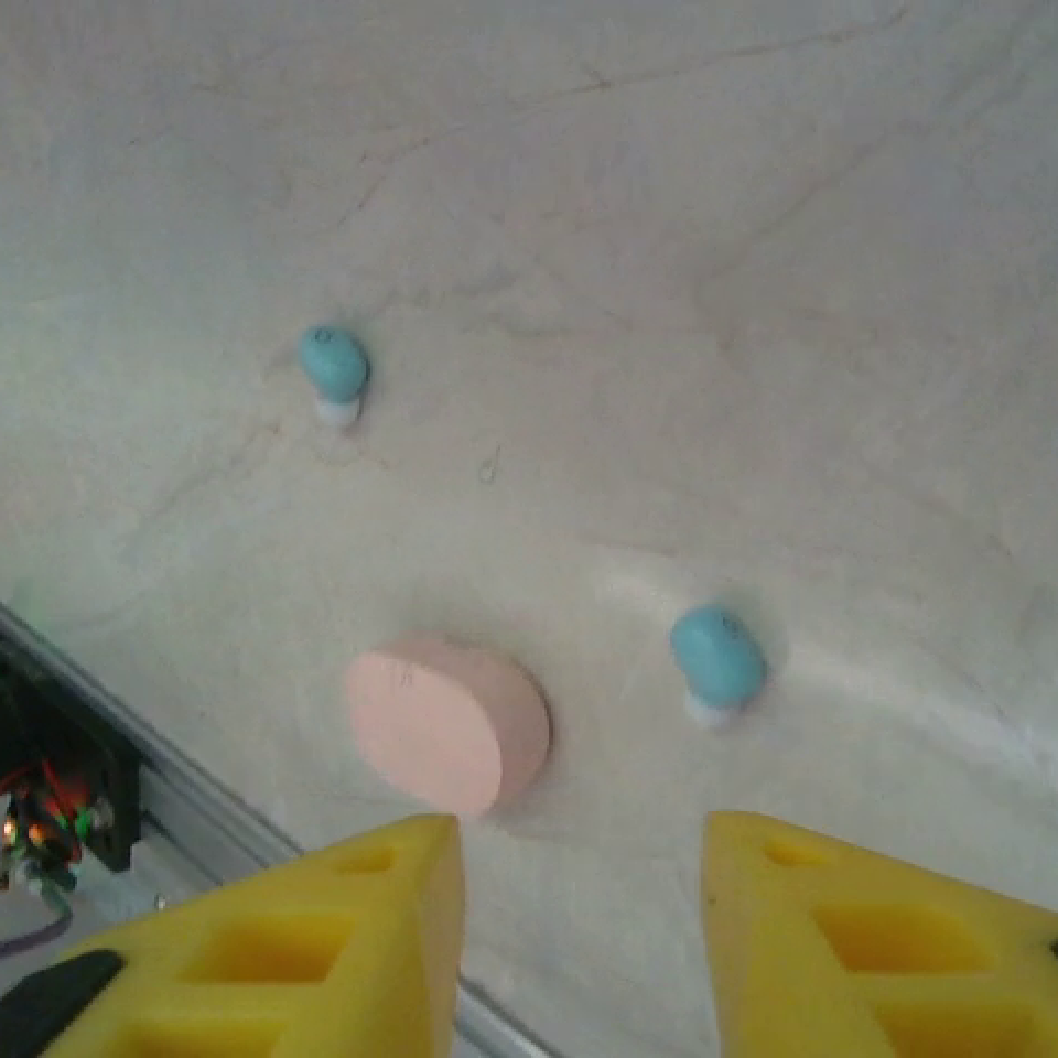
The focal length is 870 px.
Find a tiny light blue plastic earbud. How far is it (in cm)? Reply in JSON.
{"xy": [719, 660], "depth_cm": 18.1}
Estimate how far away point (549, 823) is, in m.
0.23
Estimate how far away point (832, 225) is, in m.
0.16
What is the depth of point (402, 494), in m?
0.24
